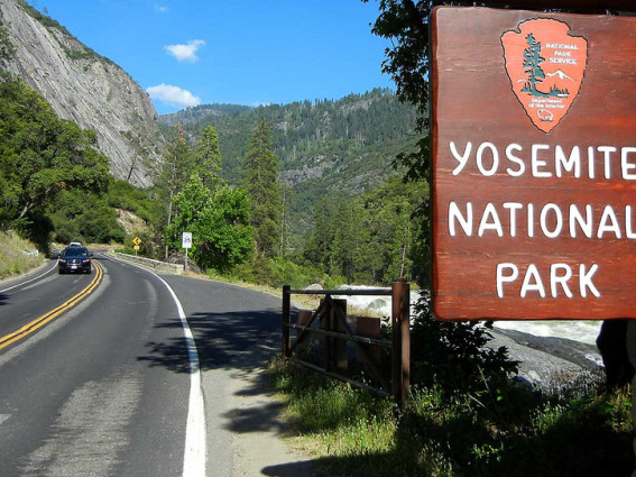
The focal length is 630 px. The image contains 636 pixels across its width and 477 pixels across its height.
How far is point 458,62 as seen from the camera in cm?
289

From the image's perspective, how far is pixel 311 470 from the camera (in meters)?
5.78

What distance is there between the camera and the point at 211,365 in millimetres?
11263

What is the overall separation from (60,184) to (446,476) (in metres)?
60.6

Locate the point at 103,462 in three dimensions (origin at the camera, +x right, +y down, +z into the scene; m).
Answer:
(-1.98, 2.08, 6.09)

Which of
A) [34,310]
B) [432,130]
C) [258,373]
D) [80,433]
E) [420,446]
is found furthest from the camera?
[34,310]

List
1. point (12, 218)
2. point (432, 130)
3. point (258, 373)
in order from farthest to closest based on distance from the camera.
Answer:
1. point (12, 218)
2. point (258, 373)
3. point (432, 130)

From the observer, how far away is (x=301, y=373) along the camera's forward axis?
9.31 m

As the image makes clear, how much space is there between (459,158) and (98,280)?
113ft

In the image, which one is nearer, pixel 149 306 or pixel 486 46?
pixel 486 46

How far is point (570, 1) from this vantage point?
3.05 m

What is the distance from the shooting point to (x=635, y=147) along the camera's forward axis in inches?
116

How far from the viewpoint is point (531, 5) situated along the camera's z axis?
3117 mm

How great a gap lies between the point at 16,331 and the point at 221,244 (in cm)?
4515

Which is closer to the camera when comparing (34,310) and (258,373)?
(258,373)

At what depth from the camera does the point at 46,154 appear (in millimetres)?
59782

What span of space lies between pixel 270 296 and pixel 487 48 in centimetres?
2493

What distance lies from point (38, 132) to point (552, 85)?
63156 mm

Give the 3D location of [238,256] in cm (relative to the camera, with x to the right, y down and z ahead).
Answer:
(-747, 168, 6050)

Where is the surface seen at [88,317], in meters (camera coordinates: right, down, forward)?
(-6.35, 2.17, 18.12)

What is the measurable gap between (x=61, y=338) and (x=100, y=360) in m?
2.99

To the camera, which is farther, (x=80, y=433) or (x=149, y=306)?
(x=149, y=306)

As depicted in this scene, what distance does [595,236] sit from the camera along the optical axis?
295cm
